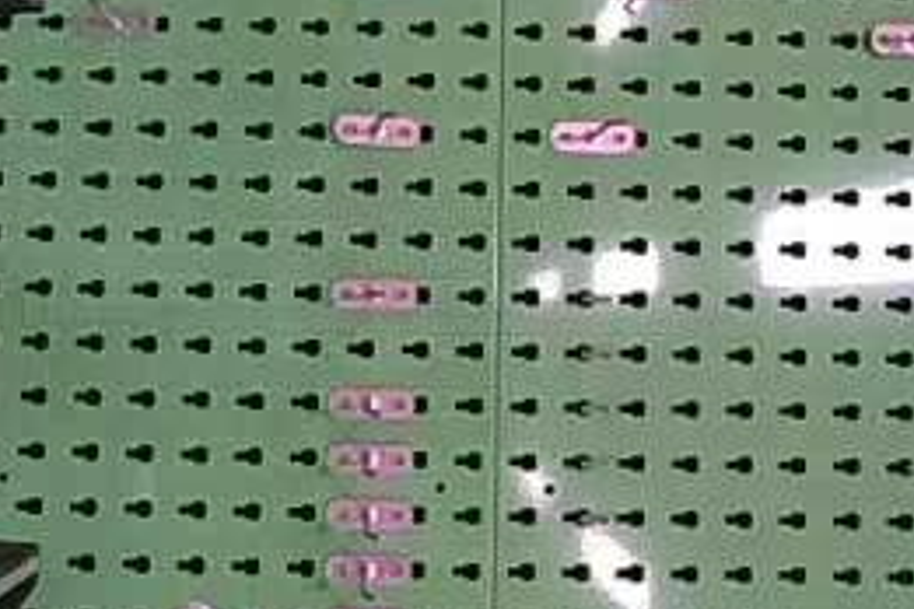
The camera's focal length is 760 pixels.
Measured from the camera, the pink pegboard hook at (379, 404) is 69cm away.
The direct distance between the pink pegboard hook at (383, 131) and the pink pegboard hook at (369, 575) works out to 41cm.
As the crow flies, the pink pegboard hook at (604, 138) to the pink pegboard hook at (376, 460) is 36cm.
